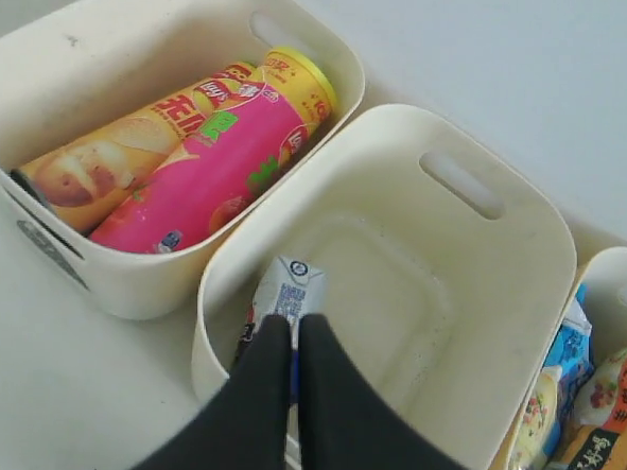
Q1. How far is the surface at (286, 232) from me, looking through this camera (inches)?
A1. 15.6 inches.

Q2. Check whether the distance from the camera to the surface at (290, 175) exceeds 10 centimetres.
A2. Yes.

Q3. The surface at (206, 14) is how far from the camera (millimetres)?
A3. 424 millimetres.

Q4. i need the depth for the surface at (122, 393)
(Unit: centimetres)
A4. 36.9 centimetres.

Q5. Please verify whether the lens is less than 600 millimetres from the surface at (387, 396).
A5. Yes.

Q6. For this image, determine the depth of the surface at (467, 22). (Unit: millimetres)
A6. 333 millimetres.

